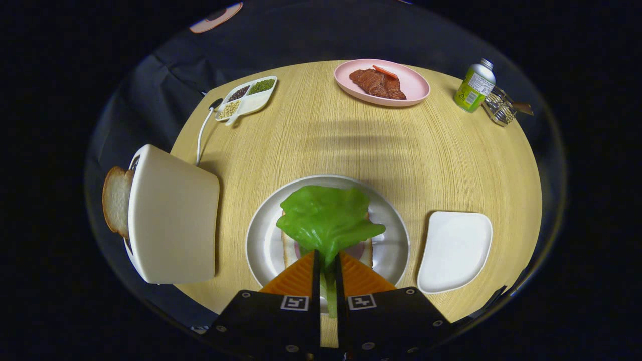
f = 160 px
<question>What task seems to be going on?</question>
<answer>Placing lettuce on a plate</answer>
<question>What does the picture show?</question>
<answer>A gripper holds a green lettuce leaf over a round plate on a table that also has a toaster with bread, a pink plate of food, a bottle and some dishes.</answer>
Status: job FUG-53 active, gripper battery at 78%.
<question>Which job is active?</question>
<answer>The active job is FUG-53.</answer>
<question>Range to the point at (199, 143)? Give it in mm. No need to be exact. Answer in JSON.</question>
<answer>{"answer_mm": 279}</answer>
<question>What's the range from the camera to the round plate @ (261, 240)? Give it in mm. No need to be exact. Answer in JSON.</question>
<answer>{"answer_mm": 207}</answer>
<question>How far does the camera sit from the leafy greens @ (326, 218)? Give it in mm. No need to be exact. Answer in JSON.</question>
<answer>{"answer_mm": 148}</answer>
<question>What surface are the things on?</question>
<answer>A light wooden tabletop</answer>
